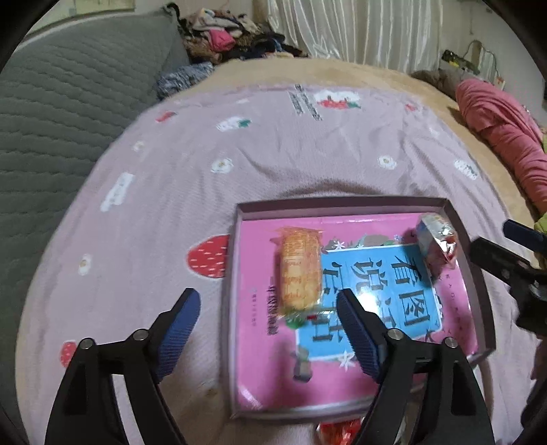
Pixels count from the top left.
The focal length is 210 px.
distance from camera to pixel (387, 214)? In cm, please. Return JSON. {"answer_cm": 25.2}
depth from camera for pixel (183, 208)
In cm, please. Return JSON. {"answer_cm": 27.9}
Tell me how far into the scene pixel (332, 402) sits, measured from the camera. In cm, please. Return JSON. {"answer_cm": 14.5}
